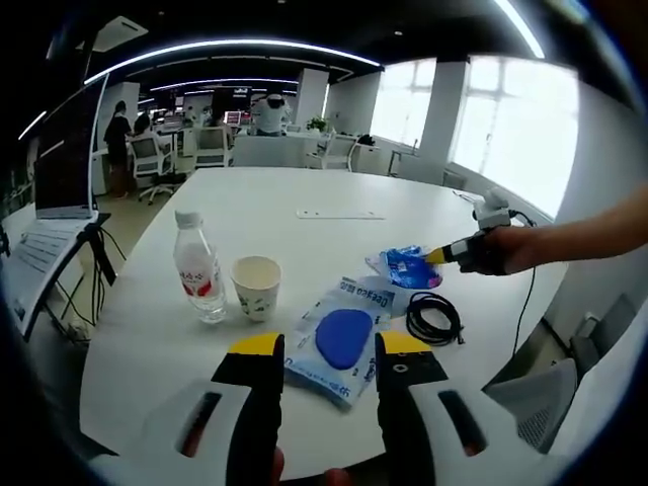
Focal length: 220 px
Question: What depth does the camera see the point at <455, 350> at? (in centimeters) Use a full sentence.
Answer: Measured from the camera, the point at <455, 350> is 28.2 cm away.

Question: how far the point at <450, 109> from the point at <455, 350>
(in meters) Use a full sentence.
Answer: The 3D distance between the point at <450, 109> and the point at <455, 350> comes to 3.254 m.

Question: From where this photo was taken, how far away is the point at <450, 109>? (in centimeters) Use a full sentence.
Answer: The point at <450, 109> is at a depth of 228.5 cm.

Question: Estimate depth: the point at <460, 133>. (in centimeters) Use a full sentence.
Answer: In this image, the depth of the point at <460, 133> is roughly 233.1 cm.

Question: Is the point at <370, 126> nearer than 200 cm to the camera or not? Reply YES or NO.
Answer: NO

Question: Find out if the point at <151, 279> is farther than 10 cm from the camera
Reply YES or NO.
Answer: YES

